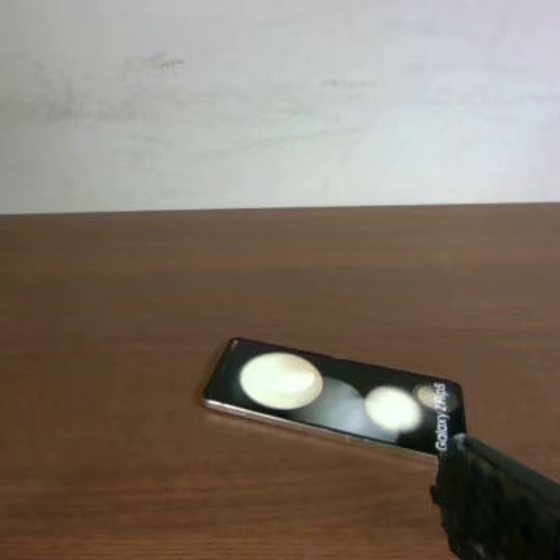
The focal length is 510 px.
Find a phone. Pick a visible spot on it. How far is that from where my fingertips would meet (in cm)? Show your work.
Where the fingertips would meet: pixel (207, 459), depth ≈ 9.5 cm
Phone: pixel (310, 391), depth ≈ 33.9 cm
Ahead = object depth − fingertip depth = 33.9 − 9.5 = 24.4 cm
Right of the fingertips ≈ 6.7 cm
Down from the fingertips ≈ 4.0 cm
Total distance = √(ahead² + right² + down²) = √(24.4² + 6.7² + 4.0²) = 25.6 cm
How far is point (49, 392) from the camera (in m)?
0.36
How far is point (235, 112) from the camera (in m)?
0.57
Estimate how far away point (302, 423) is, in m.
0.32
